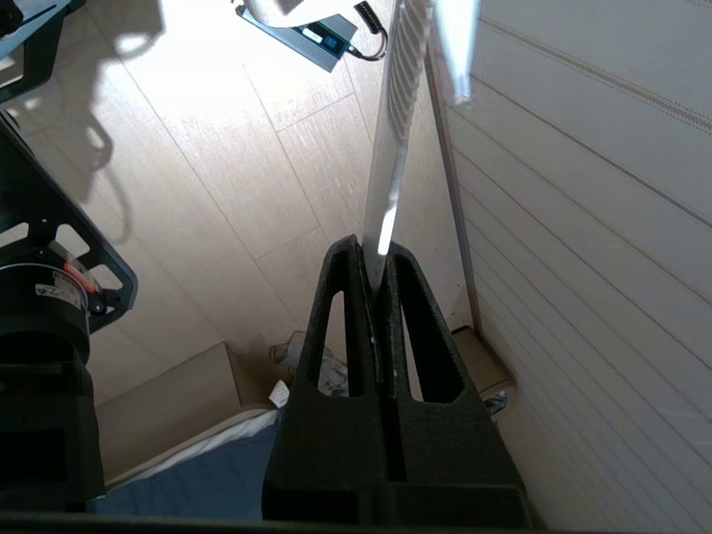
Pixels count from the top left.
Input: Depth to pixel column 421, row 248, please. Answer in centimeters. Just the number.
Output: 148.1
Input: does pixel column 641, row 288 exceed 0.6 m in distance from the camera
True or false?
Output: True.
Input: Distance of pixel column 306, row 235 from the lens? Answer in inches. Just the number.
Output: 50.5
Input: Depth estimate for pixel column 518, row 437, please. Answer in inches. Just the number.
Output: 78.6
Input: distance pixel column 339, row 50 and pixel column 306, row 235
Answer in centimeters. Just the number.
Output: 48.7
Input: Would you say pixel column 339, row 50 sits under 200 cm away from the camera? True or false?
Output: True.
